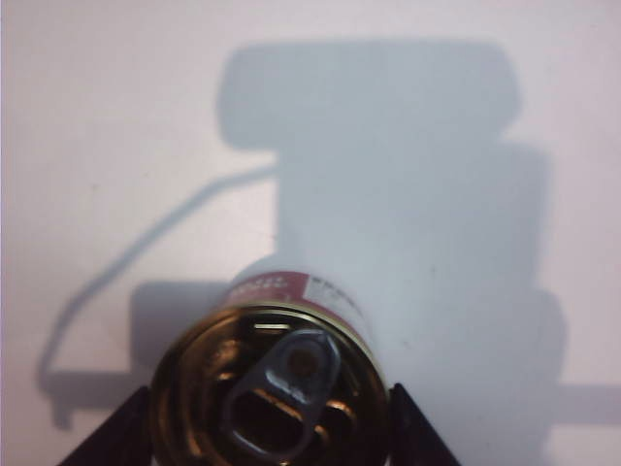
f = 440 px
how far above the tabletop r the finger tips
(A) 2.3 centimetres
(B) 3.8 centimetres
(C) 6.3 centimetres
B
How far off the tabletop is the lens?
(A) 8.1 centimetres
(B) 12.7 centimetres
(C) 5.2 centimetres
B
